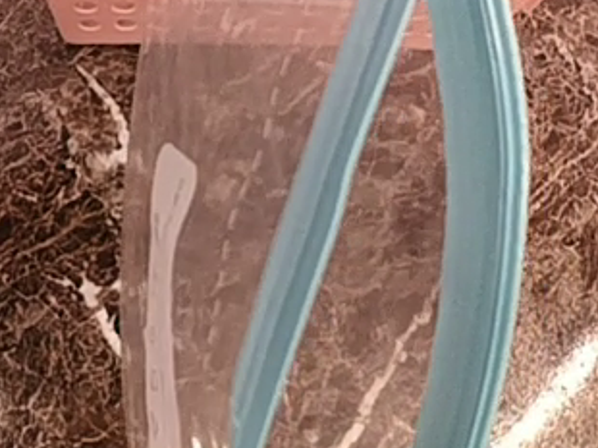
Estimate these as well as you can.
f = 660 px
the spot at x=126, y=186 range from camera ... 26.0 cm
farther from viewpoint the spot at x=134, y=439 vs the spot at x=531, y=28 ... The spot at x=531, y=28
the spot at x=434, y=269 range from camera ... 27.5 cm
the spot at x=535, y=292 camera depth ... 28.3 cm
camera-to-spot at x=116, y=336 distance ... 24.8 cm
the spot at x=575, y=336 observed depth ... 28.2 cm
